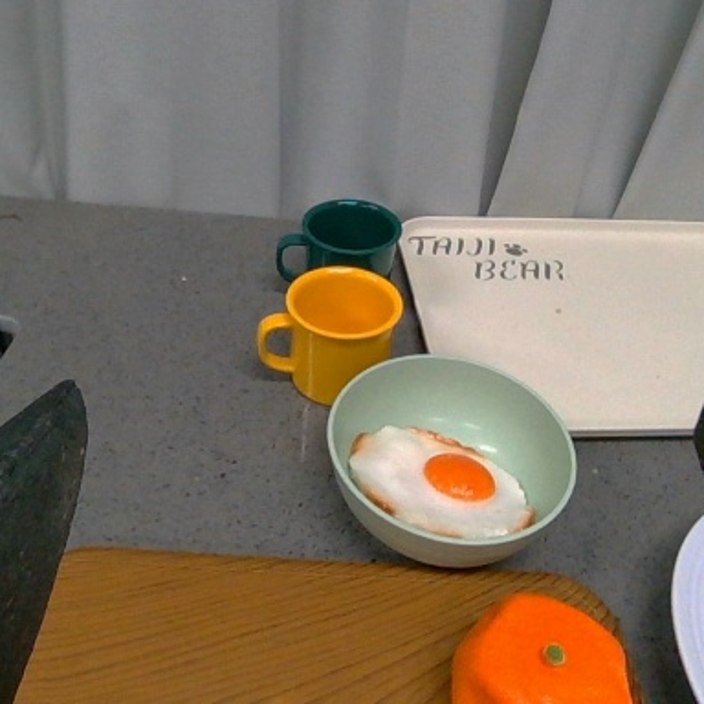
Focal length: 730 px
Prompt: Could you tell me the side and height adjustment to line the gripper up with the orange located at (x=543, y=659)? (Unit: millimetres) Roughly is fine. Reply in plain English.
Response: The sideways and vertical offset from the gripper's axis to the orange located at (x=543, y=659) is 78 mm to the right and 204 mm down.

